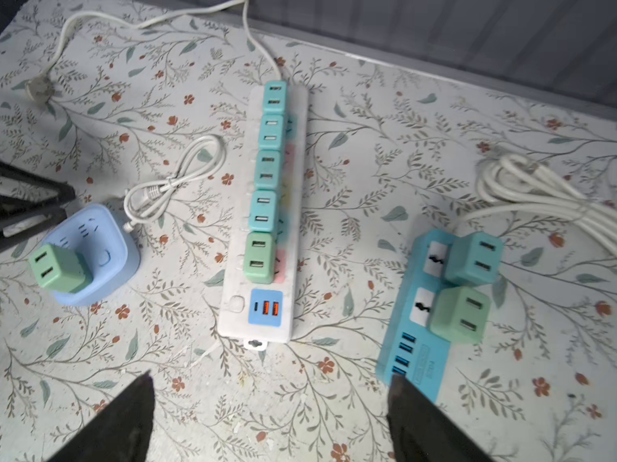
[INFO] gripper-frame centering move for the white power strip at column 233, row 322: 3.7 centimetres left; 11.6 centimetres down
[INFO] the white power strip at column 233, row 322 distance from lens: 28.3 centimetres
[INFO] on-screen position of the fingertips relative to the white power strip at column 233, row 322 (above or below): below
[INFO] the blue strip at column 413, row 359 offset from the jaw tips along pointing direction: 11.8 centimetres
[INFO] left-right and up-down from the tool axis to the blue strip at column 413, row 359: 13.8 centimetres right; 12.8 centimetres down
